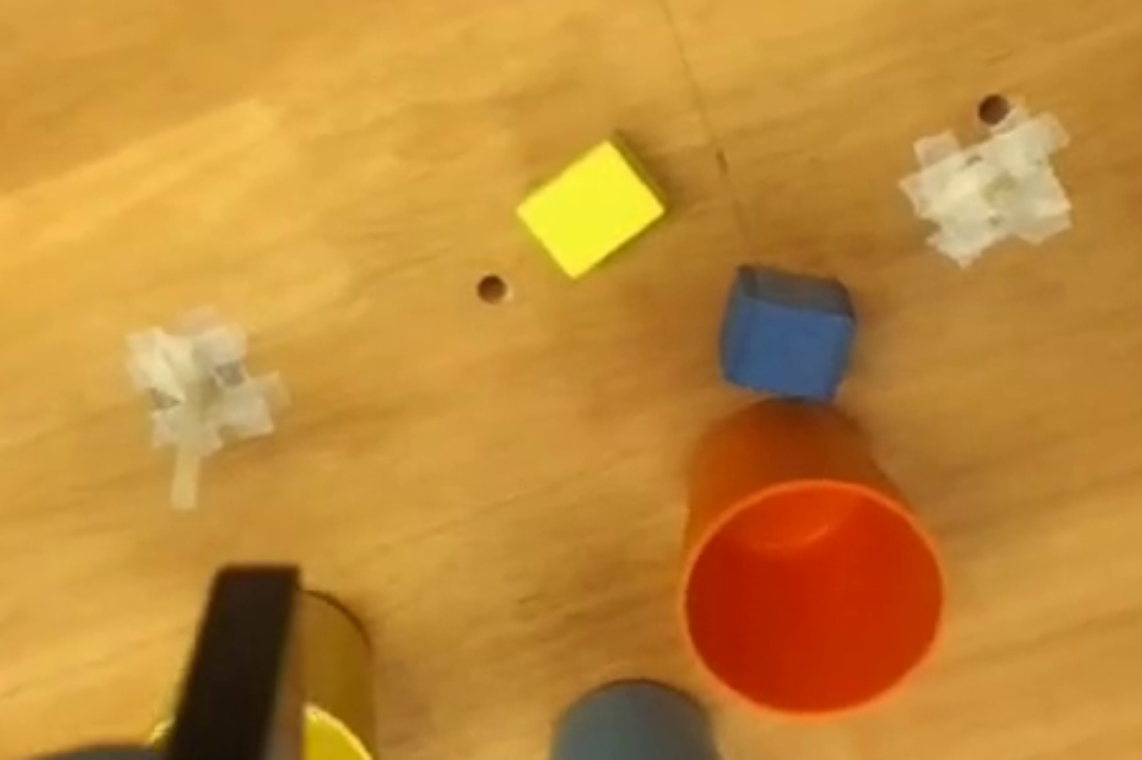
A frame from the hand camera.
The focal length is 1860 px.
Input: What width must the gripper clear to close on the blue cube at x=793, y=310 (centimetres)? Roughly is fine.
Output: 4
